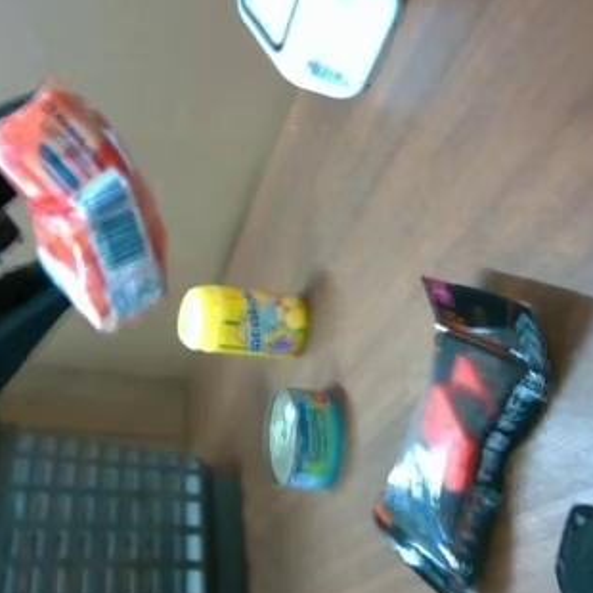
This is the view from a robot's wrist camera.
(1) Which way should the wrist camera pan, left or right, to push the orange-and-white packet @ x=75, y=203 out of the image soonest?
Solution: right
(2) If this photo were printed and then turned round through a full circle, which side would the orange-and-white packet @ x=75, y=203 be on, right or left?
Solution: left
